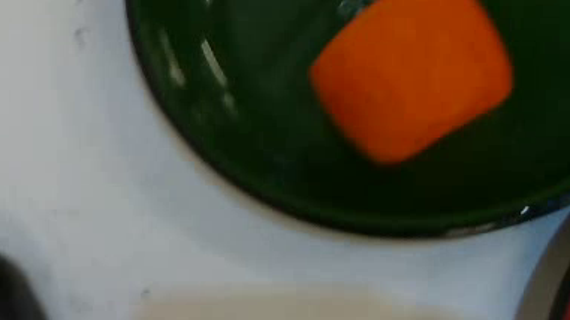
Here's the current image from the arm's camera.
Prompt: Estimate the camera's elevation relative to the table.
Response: 14.1 inches.

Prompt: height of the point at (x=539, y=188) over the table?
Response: 0.8 inches.

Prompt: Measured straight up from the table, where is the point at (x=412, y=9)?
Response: 2.3 inches.

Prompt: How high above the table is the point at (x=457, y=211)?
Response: 1.0 inches.

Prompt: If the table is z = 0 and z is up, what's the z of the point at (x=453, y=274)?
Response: 0.0 inches.

